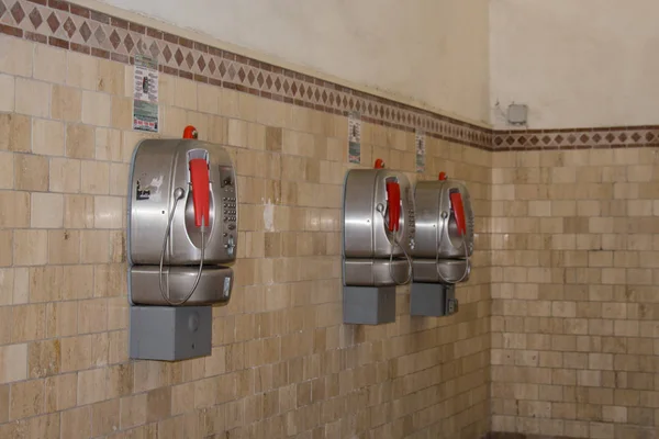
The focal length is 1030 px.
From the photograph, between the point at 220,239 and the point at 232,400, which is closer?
the point at 220,239

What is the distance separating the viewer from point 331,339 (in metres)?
6.34

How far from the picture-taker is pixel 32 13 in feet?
13.0

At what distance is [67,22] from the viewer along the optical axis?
4.15 m

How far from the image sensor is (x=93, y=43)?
4316 mm

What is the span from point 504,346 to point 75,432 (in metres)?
5.50

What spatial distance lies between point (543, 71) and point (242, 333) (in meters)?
4.78

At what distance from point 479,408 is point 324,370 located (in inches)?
118

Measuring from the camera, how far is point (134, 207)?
4488 millimetres

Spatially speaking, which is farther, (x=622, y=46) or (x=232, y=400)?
(x=622, y=46)

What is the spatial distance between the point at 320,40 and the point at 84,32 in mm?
2212

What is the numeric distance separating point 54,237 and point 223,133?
4.29 feet

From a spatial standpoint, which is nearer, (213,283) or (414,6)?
(213,283)

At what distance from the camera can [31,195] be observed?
13.2 ft

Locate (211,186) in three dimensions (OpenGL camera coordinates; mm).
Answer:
(-519, 147, -4520)

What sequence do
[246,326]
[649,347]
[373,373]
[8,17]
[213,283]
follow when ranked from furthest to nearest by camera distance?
[649,347] > [373,373] > [246,326] > [213,283] > [8,17]

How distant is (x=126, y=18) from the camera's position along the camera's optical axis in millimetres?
4480

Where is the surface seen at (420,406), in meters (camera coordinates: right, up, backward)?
(0.68, -1.40, -7.66)

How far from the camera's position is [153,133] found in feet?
15.4

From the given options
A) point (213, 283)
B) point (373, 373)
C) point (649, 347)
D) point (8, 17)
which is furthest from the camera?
point (649, 347)

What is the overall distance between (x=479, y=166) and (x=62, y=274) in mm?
5313

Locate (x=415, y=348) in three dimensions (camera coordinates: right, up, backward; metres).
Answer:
(0.64, -0.95, -7.57)

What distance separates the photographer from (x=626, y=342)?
875cm
